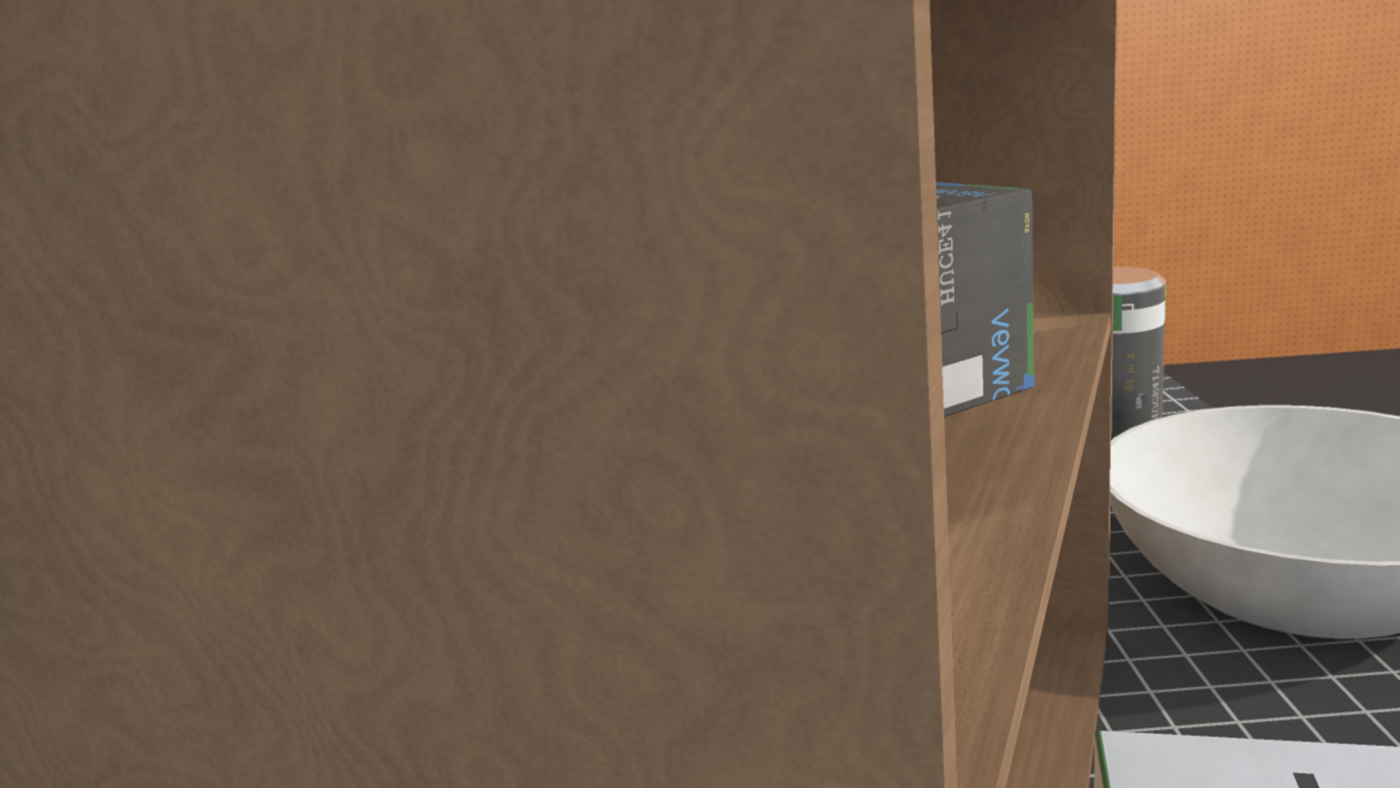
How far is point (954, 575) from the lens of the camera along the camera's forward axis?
0.26 m

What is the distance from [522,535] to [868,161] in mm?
71

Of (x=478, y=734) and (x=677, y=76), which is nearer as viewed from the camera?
(x=677, y=76)

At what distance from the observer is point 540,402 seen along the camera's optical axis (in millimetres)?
143

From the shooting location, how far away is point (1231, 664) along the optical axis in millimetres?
482

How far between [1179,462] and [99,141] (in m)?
0.56

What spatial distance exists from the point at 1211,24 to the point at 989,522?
3038 millimetres

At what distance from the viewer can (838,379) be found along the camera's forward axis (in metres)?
0.12

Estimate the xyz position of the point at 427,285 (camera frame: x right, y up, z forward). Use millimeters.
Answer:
(-36, 14, 144)

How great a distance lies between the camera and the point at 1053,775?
413mm

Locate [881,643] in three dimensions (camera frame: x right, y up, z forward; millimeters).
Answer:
(22, -31, 134)

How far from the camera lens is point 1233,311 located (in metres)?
3.08

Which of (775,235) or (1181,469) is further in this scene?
(1181,469)

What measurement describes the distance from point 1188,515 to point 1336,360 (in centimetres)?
287.5

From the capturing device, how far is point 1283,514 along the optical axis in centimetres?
58.4

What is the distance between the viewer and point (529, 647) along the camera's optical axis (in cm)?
15.8

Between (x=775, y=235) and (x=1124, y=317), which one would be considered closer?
(x=775, y=235)

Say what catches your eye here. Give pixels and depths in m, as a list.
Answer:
- bowl (1272,505): 0.588 m
